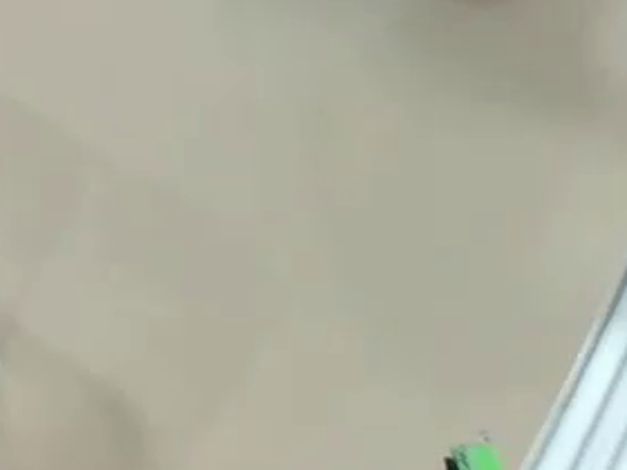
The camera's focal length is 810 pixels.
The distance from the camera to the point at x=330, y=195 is 50.7 cm.
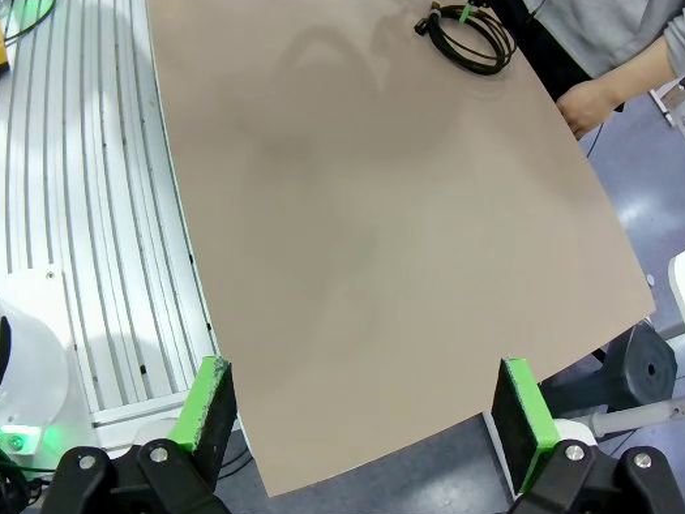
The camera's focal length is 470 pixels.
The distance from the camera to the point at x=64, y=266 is 51.8 cm.
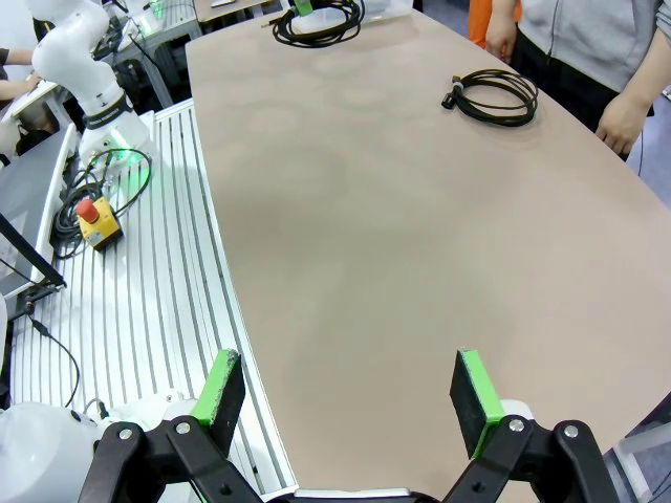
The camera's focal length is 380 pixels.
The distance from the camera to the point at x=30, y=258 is 49.8 cm.
